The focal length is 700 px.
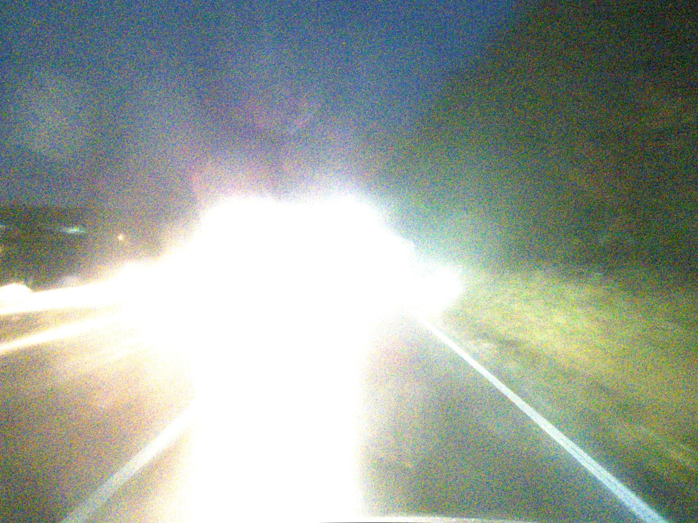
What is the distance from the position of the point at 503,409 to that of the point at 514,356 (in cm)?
356

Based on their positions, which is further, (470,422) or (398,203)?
(398,203)

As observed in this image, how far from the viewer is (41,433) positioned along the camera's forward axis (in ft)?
20.2

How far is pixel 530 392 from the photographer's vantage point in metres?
7.81

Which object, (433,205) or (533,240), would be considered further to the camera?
(433,205)

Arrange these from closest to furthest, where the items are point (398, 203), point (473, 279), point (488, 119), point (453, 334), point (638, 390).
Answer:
point (638, 390), point (453, 334), point (473, 279), point (488, 119), point (398, 203)

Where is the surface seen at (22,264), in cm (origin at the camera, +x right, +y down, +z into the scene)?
(-2563, 25, 5628)

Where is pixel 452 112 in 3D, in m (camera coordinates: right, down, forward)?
(5.54, -7.58, 37.35)

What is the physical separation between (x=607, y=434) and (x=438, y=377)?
301 cm

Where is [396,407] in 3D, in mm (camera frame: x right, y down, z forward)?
(501, 1455, 7361)

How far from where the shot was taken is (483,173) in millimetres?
32820

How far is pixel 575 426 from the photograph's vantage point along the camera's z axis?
657 cm

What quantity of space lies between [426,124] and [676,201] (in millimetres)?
31454

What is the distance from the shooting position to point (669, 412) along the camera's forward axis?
7345mm

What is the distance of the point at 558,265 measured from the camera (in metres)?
20.3

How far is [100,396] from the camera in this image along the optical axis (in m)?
7.84

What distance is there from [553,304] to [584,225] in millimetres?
7173

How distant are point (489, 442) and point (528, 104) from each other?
1939 centimetres

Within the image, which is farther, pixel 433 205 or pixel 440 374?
pixel 433 205

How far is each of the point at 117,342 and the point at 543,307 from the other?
30.7 ft

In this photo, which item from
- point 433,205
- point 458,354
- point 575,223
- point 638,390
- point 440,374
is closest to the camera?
point 638,390

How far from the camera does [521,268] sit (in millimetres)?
21870

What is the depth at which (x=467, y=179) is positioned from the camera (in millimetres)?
36696
